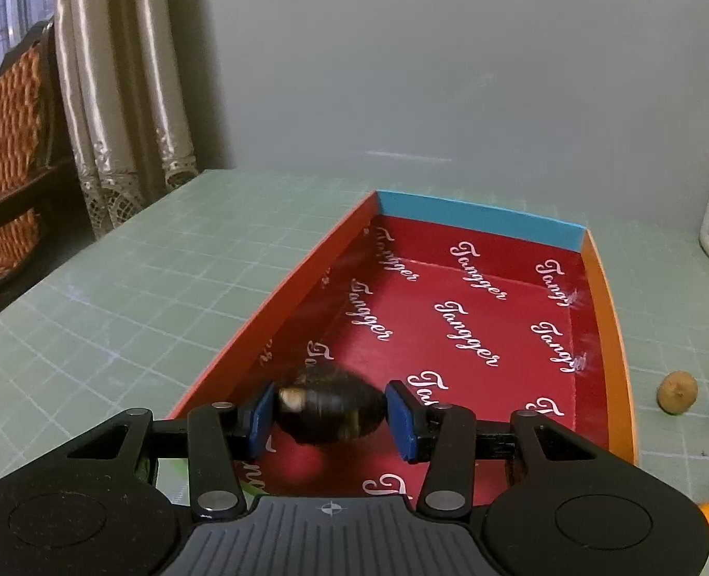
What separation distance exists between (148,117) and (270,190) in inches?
11.30

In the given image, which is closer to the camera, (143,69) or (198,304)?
(198,304)

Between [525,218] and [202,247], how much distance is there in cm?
28.5

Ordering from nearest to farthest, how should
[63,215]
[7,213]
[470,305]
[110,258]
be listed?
[470,305]
[110,258]
[7,213]
[63,215]

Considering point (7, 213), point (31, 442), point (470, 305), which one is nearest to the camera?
point (31, 442)

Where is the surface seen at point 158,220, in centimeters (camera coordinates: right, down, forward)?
(-23.0, -8.1, 41.2)

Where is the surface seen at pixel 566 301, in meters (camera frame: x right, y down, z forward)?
(0.160, 0.009, 0.261)

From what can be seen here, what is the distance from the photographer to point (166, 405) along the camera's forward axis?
0.20 metres

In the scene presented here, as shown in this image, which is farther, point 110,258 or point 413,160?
point 413,160

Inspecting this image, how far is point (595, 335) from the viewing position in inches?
7.22

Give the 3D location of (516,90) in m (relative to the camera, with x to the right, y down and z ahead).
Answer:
(0.202, -0.241, 0.401)

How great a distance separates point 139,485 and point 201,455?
17 millimetres

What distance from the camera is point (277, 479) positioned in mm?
159

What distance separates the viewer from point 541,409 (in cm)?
18.8

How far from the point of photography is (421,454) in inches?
3.73

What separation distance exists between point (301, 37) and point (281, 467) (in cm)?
52.8

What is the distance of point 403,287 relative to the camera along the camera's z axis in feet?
0.93

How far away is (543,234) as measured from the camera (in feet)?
0.84

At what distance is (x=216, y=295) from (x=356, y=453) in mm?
172

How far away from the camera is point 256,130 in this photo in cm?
56.9

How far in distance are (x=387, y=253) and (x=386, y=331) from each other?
0.299ft

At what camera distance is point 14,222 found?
60.5 centimetres

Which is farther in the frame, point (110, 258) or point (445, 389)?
point (110, 258)
